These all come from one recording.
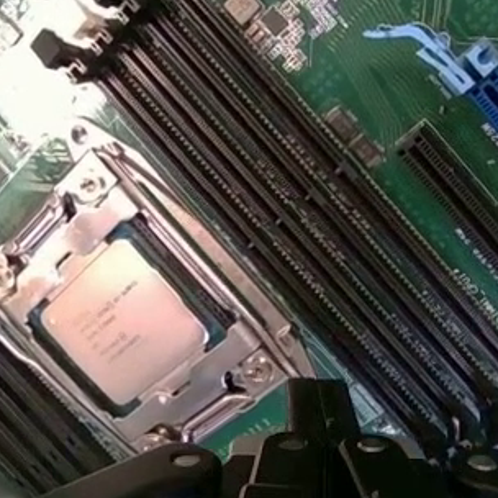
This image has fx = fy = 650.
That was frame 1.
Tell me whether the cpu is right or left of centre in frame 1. Left.
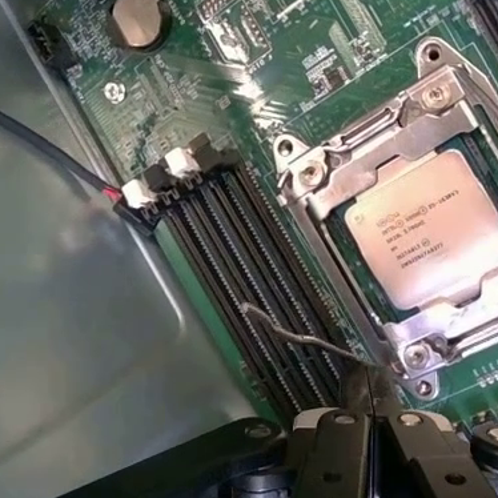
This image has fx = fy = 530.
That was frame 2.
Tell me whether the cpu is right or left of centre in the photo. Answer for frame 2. Right.
